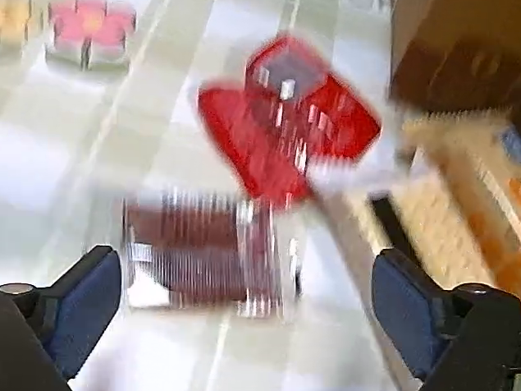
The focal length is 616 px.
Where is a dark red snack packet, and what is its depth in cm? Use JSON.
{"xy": [208, 253], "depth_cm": 23.0}
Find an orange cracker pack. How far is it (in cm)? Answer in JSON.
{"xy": [519, 207], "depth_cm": 23.8}
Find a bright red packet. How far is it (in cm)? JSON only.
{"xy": [286, 113], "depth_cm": 27.5}
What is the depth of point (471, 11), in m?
0.267
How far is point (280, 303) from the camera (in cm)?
22.4
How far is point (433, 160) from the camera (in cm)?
27.1
